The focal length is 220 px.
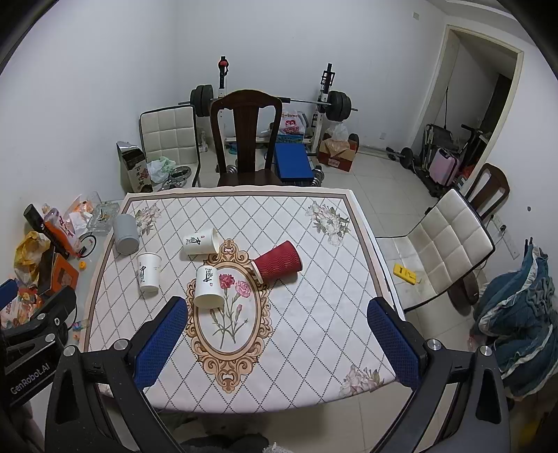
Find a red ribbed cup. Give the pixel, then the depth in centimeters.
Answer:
[277,265], 51.2 centimeters

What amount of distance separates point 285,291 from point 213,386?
0.30 meters

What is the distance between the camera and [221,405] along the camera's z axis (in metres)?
0.35

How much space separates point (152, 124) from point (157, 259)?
1139mm

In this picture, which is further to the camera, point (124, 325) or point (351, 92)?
point (351, 92)

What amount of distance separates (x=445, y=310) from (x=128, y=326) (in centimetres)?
194.0

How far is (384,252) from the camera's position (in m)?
1.04

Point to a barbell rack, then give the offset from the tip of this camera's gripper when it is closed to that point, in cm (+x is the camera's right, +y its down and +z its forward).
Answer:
[326,105], offset (47.7, -132.7, 165.9)

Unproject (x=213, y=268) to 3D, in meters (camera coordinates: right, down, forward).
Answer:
(-0.158, 0.079, 0.513)

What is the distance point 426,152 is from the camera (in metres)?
2.31

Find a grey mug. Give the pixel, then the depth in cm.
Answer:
(126, 233), 51.0 cm

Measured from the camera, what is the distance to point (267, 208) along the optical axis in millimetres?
718

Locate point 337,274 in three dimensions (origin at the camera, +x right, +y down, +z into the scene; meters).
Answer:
(0.171, 0.108, 0.588)

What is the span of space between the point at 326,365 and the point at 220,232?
47.4cm

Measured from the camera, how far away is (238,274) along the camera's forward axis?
55.9cm

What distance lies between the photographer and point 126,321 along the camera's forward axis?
1.406 ft

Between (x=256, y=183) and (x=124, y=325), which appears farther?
(x=256, y=183)

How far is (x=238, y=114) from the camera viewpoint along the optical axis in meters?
1.09

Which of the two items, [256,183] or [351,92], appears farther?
[351,92]

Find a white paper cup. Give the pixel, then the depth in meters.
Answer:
[201,240], 0.541 meters

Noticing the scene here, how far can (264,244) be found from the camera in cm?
62.6
